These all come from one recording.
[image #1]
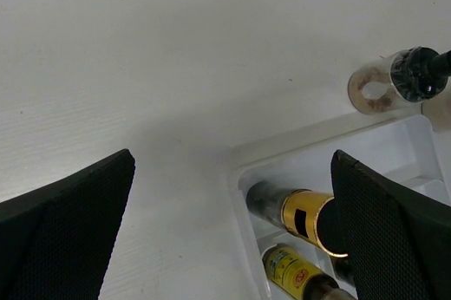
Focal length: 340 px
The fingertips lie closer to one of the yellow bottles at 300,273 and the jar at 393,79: the yellow bottles.
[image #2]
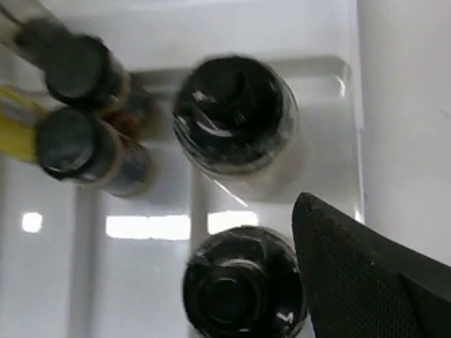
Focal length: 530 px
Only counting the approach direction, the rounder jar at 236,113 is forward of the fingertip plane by 8 cm.
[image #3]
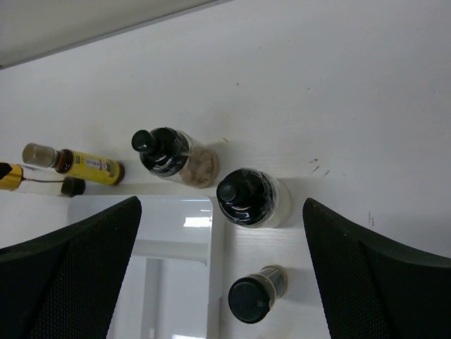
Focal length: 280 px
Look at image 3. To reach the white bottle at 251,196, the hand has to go right.
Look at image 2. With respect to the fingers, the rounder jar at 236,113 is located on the right.
